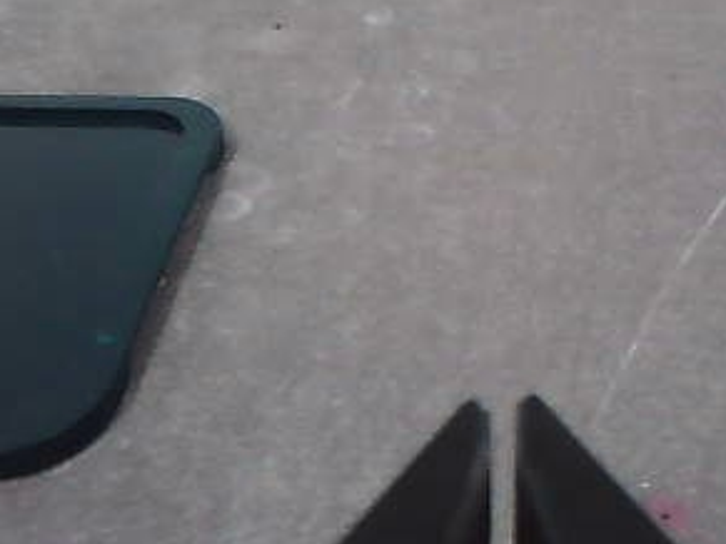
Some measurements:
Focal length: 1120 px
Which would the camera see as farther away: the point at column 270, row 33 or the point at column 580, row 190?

The point at column 270, row 33.

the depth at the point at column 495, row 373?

11.6 inches.

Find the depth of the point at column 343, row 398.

11.5 inches.

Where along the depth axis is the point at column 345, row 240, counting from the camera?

13.5 inches.

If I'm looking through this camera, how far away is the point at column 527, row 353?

11.8 inches.

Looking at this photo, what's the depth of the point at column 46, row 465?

11.1 inches.

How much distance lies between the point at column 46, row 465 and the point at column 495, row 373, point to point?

4.3 inches.

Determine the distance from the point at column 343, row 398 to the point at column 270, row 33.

8.1 inches.

